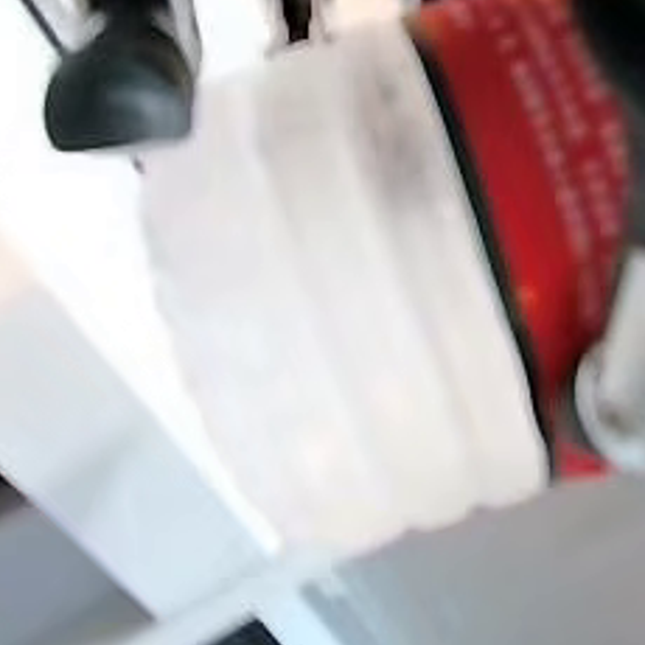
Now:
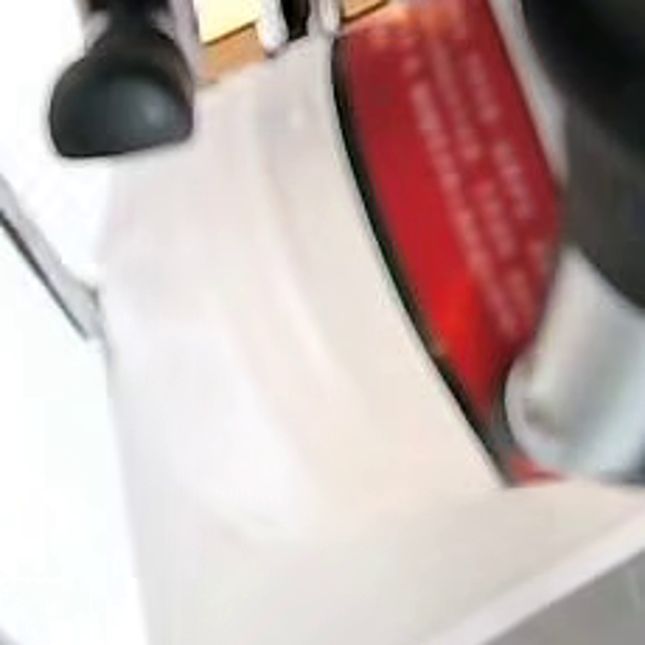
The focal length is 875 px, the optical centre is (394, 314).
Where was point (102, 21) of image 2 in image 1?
on the gripper
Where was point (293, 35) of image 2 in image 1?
on the gripper
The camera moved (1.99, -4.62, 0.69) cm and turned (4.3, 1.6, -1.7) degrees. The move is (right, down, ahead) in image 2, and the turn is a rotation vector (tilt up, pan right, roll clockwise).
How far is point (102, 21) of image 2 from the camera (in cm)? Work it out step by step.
Match in image 1: it moves with the camera, so can't triangulate
Estimated depth: about 11.8 cm
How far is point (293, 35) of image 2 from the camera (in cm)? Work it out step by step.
Match in image 1: it moves with the camera, so can't triangulate
Estimated depth: about 16.9 cm
